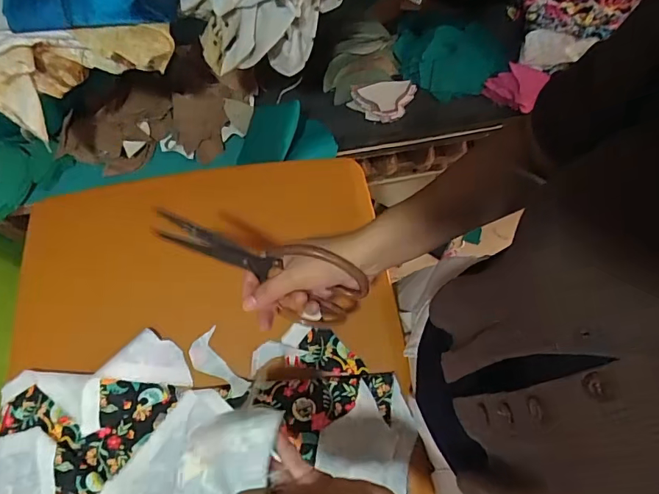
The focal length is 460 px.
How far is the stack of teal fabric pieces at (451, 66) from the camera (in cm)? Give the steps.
Edges: (397, 61), (508, 61)
True size ~ 19.3 cm
Size in pixels = 508 - 397 = 111 px
Depth = focal length * true size / size in pixels = 460 * 19.3 / 111 = 80.0 cm
